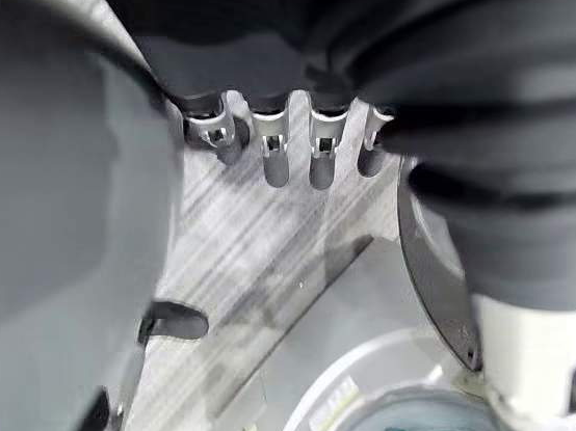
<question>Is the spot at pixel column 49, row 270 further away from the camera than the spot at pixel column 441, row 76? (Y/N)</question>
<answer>Y</answer>
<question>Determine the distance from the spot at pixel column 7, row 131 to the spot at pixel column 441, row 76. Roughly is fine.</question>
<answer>Around 10 cm.</answer>
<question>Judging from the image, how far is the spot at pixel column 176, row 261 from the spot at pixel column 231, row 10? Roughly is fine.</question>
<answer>Close to 57 cm.</answer>
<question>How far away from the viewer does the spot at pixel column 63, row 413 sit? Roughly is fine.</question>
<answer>It's roughly 14 cm from the lens.</answer>
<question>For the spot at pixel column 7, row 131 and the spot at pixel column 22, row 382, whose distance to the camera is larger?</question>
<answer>Probably the spot at pixel column 22, row 382.</answer>
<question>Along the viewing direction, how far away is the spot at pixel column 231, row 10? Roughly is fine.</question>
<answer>Approximately 6 cm.</answer>
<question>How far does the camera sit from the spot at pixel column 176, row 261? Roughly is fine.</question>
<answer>The camera is 59 cm from the spot at pixel column 176, row 261.</answer>
